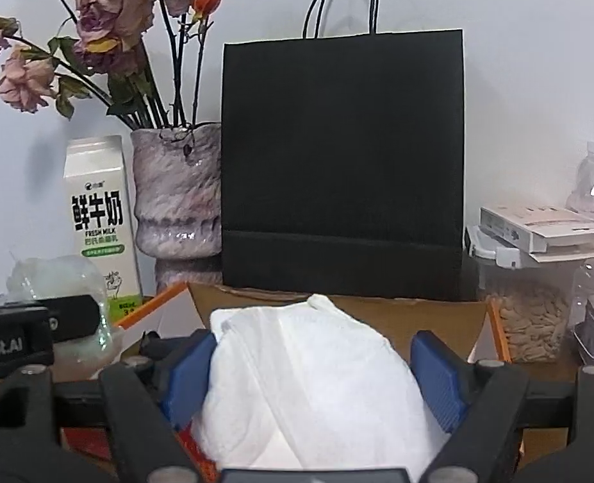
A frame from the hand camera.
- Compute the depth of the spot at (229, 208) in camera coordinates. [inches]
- 19.7 inches
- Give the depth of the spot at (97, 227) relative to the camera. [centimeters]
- 50.3 centimeters
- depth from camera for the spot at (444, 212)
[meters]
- 0.418 meters
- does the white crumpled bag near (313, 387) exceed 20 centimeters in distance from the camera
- no
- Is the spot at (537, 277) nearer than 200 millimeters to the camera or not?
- no
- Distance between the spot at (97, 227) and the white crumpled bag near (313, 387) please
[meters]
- 0.448 meters
